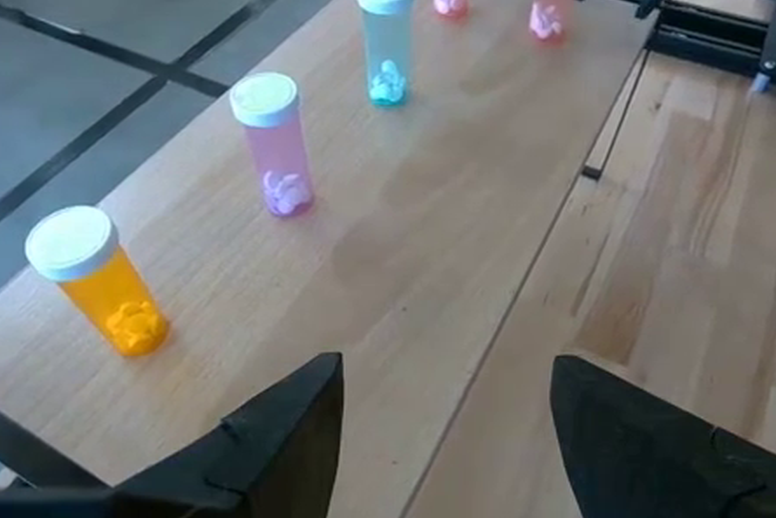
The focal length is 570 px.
### To have a horizontal scan of the image reach the orange bottle at x=75, y=253 before the pink bottle at x=265, y=93, should it begin at the right or left edge?
left

### Which horizontal direction in the image must a gripper holding the orange bottle at x=75, y=253 go to deliver it to the pink bottle at x=265, y=93, right or left?
right

### If the image is covered over from the bottom upward, is the pink bottle at x=265, y=93 hidden before the orange bottle at x=75, y=253?
no

